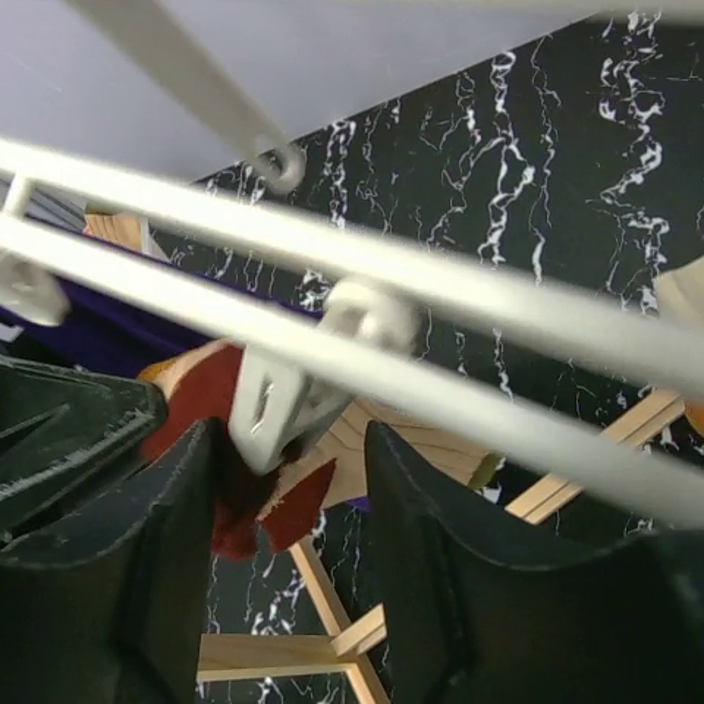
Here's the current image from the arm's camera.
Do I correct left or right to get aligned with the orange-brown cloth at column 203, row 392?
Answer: left
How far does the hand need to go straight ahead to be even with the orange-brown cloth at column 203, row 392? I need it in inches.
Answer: 0.8 in
